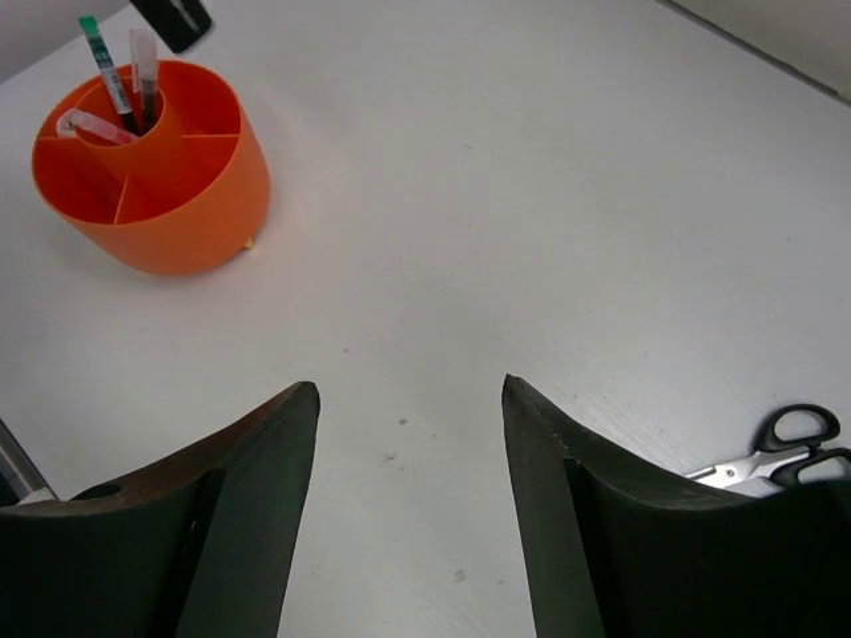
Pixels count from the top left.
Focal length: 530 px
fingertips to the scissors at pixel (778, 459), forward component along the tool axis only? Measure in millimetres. 75 millimetres along the approach axis.
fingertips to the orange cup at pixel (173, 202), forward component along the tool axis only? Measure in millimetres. 226 millimetres along the approach axis.
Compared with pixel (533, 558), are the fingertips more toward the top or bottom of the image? The fingertips are nearer the top of the image than pixel (533, 558).
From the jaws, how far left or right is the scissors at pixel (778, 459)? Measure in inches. About 10 inches to the right.
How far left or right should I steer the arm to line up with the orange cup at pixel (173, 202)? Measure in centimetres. Maybe 18 centimetres to the left.
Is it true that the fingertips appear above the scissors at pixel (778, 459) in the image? Yes.
